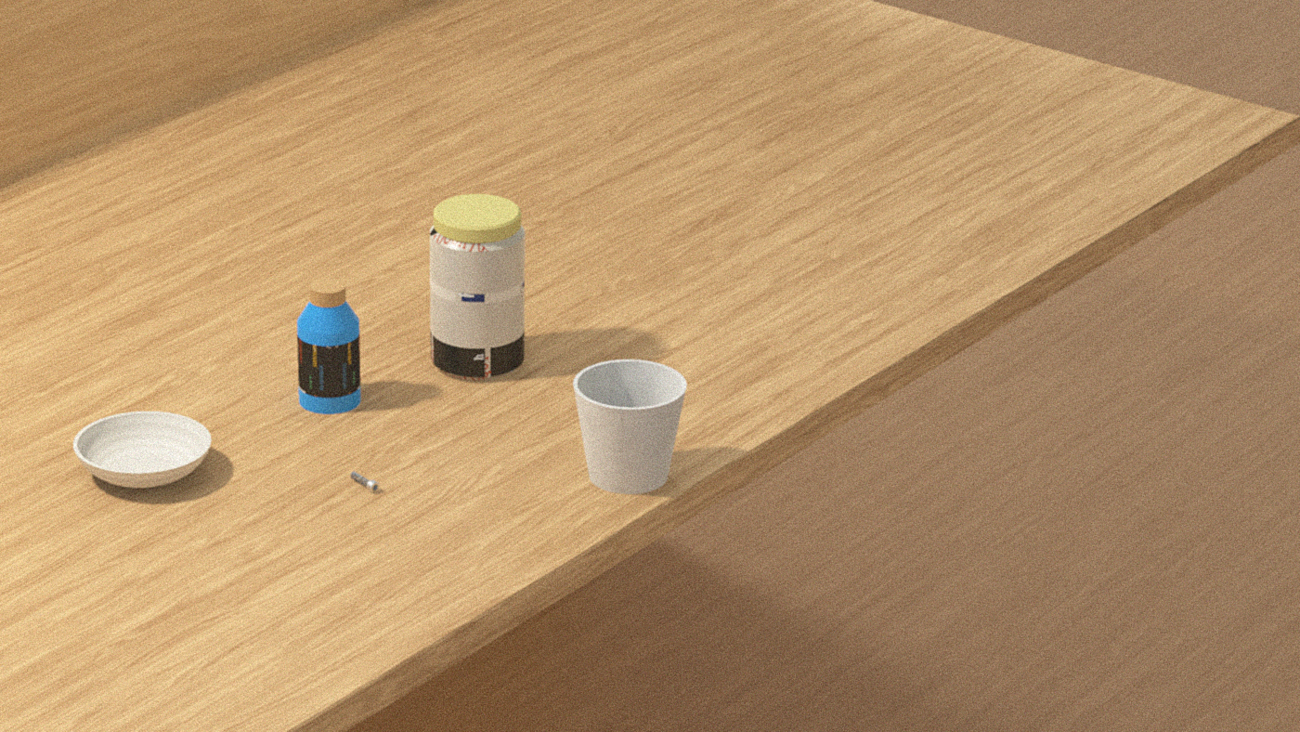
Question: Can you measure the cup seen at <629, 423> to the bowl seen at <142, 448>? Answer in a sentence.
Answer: They're about 0.40 metres apart.

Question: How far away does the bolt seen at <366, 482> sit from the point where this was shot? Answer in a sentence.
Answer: The camera is 3.08 metres from the bolt seen at <366, 482>.

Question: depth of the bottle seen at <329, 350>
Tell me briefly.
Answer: Close to 3.18 metres.

